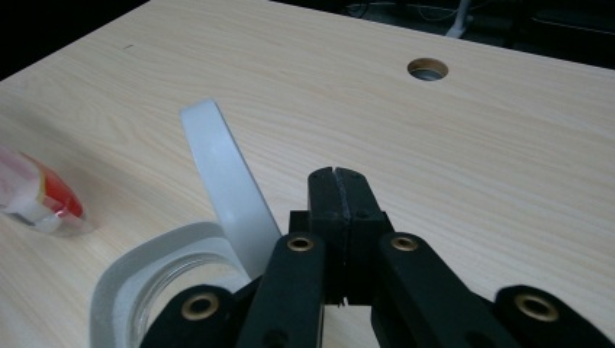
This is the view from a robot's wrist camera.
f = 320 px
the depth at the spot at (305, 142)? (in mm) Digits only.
335
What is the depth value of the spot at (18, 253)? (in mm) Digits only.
284
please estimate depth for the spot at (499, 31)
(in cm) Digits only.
150.3
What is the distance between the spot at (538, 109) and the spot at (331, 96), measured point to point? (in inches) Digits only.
8.8
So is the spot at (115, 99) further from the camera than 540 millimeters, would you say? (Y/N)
N.
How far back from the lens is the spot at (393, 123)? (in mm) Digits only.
340
